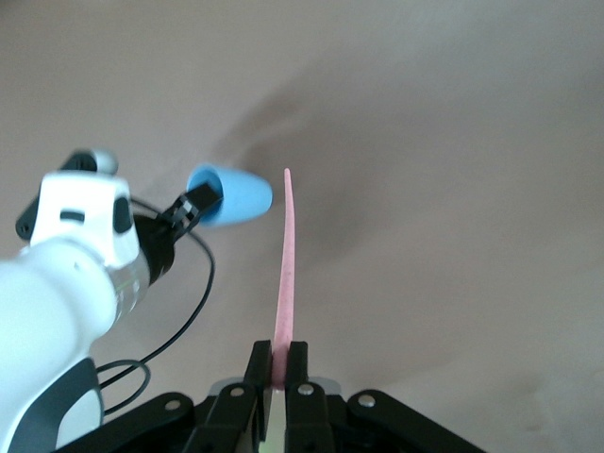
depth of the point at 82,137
579 mm
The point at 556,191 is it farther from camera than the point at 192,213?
yes
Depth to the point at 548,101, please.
453 mm
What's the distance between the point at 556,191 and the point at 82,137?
708 mm
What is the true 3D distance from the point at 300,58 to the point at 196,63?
148 mm
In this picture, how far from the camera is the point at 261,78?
503 mm
